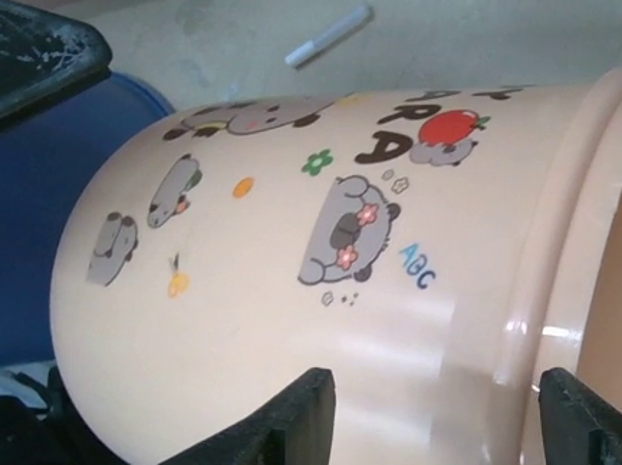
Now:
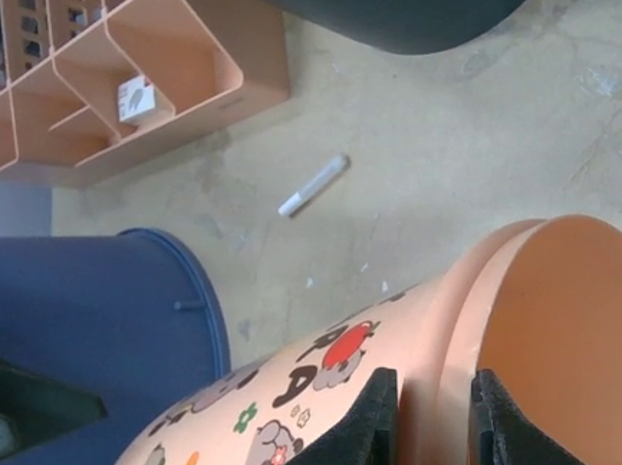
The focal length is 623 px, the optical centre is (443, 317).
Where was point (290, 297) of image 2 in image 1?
hidden
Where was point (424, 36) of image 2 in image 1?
out of view
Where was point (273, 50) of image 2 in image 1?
out of view
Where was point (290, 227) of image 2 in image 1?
[295, 80]
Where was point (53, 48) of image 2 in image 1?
out of view
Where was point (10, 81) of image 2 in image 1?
out of view
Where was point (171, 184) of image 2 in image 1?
[143, 23]
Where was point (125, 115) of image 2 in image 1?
out of view
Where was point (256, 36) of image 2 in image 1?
out of view
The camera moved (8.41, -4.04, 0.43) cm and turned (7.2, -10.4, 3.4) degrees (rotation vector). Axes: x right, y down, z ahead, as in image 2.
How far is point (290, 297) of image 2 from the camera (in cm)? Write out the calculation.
Same point in image 1: hidden, so can't triangulate
Depth by eye: about 46.9 cm
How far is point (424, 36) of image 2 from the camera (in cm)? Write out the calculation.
Same point in image 1: out of view, so can't triangulate
Depth by eye: about 35.7 cm
